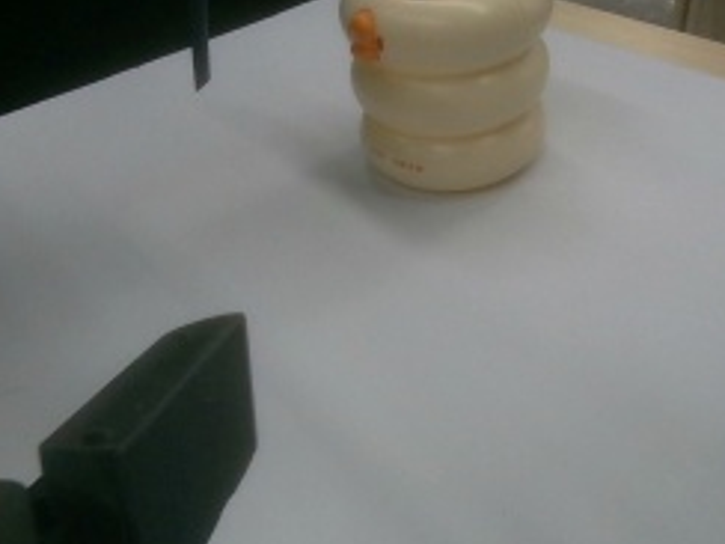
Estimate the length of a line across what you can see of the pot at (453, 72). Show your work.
Actual span ≈ 9.6 cm
Edges: (352, 69), (548, 69)
Span in pixels = 548 - 352 = 196 px
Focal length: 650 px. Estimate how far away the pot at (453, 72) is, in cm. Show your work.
Distance from the camera = focal length · actual span / span in pixels = 650 · 9.6 / 196 = 31.8 cm
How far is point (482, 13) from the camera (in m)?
0.279
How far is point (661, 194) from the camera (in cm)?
33.1
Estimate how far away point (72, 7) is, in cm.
50.8
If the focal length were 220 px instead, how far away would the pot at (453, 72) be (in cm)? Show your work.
Distance from the camera = focal length · actual span / span in pixels = 220 · 9.6 / 196 = 10.8 cm
